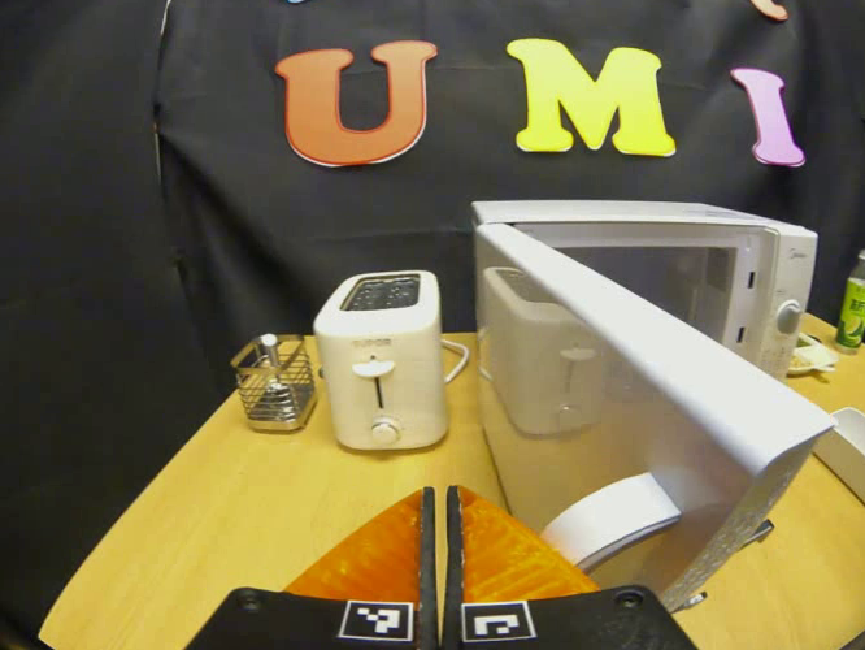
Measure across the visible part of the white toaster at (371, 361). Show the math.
Real size ≈ 11.2 cm
Edges: (321, 366), (441, 356)
Apparent size = √((441 - 321)² + (366 - 356)²) = 120 px
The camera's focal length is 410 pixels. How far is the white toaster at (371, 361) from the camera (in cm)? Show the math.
Depth = focal length × real size / apparent size = 410 × 11.2 / 120 = 38.3 cm
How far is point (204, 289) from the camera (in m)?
0.713
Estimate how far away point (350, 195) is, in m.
0.709
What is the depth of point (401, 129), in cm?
69.0
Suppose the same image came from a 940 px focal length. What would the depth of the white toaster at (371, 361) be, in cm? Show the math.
Depth = focal length × real size / apparent size = 940 × 11.2 / 120 = 87.7 cm
